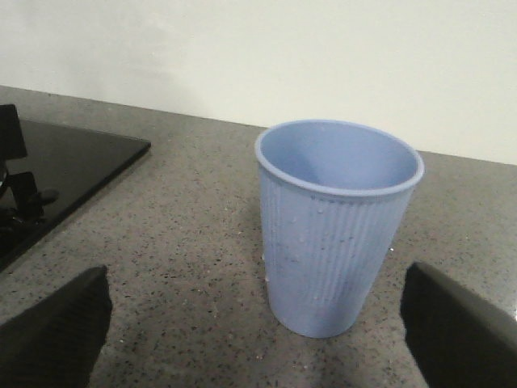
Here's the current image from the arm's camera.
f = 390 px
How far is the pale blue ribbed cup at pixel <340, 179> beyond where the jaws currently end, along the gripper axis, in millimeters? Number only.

124

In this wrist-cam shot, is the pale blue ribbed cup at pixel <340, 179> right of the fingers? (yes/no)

yes

